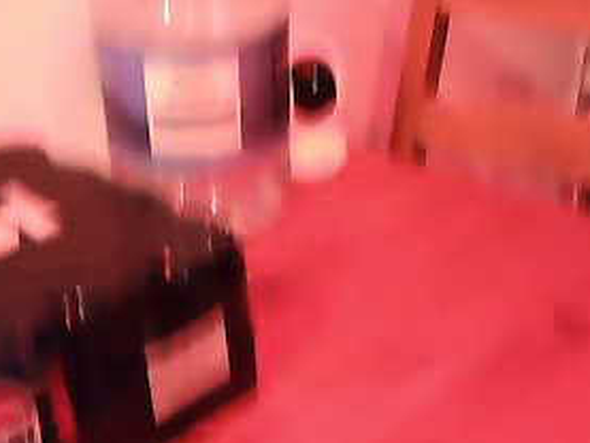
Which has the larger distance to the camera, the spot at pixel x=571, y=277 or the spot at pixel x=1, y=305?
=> The spot at pixel x=571, y=277.
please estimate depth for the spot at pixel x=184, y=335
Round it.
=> 54 centimeters.
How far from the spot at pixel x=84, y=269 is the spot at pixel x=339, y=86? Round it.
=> 42 centimeters.
